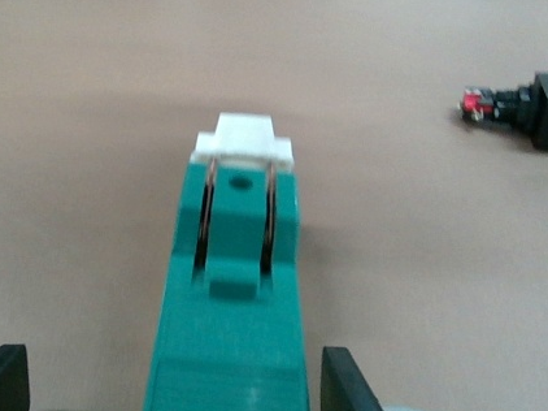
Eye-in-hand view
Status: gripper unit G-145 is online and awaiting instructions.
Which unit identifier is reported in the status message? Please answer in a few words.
G-145

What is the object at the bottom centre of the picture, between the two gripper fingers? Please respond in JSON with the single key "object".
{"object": "knife switch"}

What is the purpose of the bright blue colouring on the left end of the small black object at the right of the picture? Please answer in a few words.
That end is red, not blue.

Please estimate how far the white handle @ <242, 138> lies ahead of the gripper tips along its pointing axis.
Close to 4.2 centimetres.

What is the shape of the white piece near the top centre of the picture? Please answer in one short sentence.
It is a stepped block with a narrower top and a wider base.

